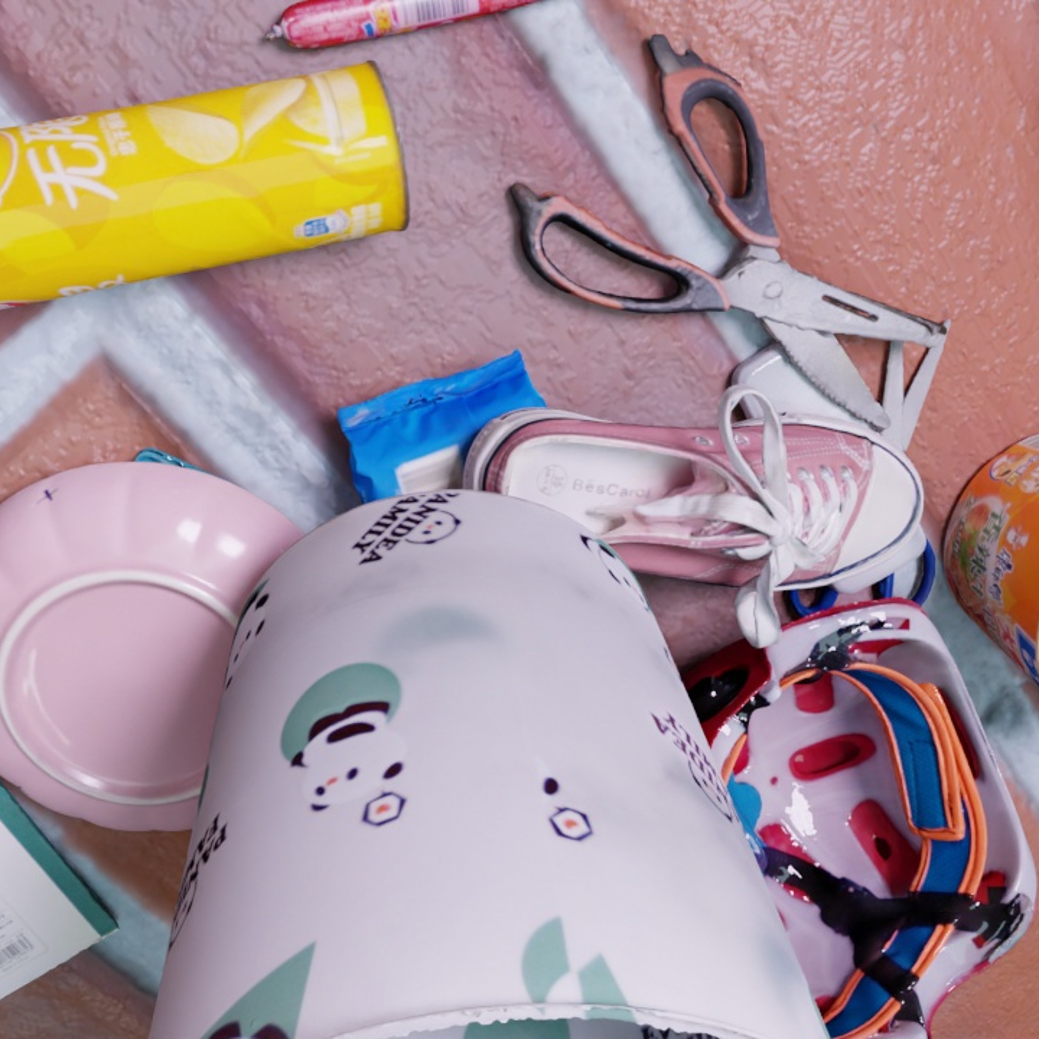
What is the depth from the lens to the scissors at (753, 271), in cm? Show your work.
Opposite edges: (651, 52), (948, 330)
Real size across the view ≈ 18.9 cm
Apparent size = √((948 − 651)² + (330 − 52)²) = 407 px
Focal length ≈ 1320 px
Distance from the camera = focal length × real size ÷ apparent size = 1320 × 18.9 ÷ 407 = 61.3 cm
